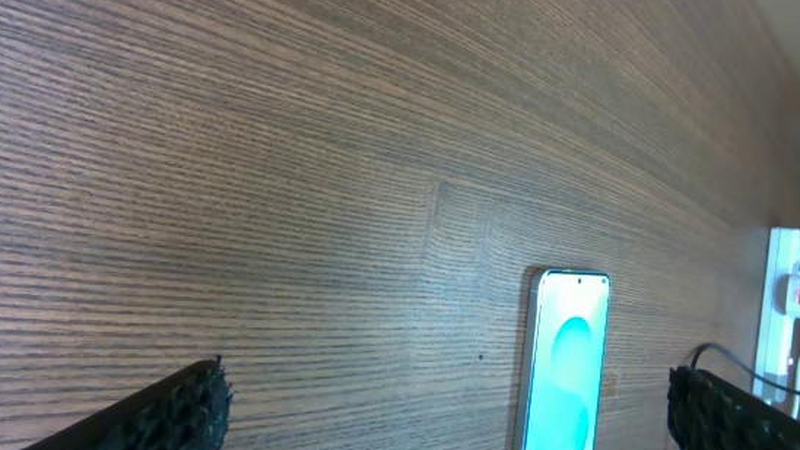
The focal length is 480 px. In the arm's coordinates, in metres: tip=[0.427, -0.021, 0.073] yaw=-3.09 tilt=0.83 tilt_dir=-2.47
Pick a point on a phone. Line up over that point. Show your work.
Phone: at (565, 382)
Where the gripper would land: (282, 316)
Error right in the picture ≈ 0.159 m
Error up in the picture ≈ -0.057 m
Picture right, in the arm's axes = (cos(yaw), sin(yaw)) = (cos(-3.09), sin(-3.09)) = (-0.999, -0.052)
Picture up, in the arm's axes = (-sin(yaw), cos(yaw)) = (0.052, -0.999)
Move = error right × picture right + error up × picture up = 0.159 × (-0.999, -0.052) + (-0.057) × (0.052, -0.999) = (-0.162, 0.049) m
New position = tip + move = (0.427, -0.021) + (-0.162, 0.049) = (0.265, 0.028) m
Length of the move = √((-0.162)² + 0.049²) = 0.169 m
Lined up before the move (within 0.02 m)? 0.169 ≥ 0.02, so no
